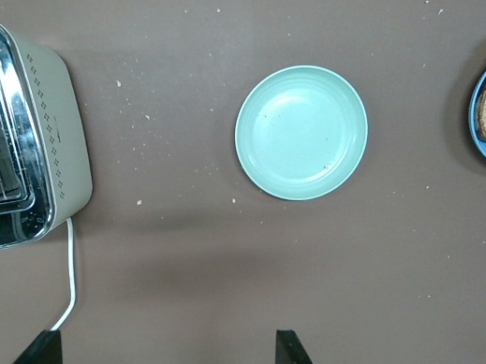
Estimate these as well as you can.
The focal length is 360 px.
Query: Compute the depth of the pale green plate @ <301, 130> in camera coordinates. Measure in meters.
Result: 0.555 m
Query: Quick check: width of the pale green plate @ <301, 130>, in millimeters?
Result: 199 mm
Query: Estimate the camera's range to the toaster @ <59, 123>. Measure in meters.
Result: 0.449 m
